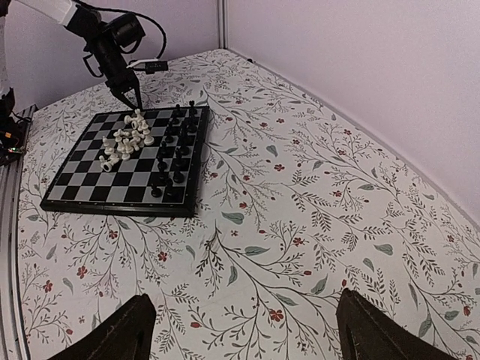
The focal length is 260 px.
How much more must the gripper move forward for its fingers to be level with the board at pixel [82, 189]? Reply in plain English. Roughly 10.6 in ahead of the tips.
Right or left: which way to slide the gripper toward the board? Reply in plain English. It's left for the board.
Measure how far the floral table cloth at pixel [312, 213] is from the gripper's fingertips. Reply in plain English. I estimate 11.4 in.
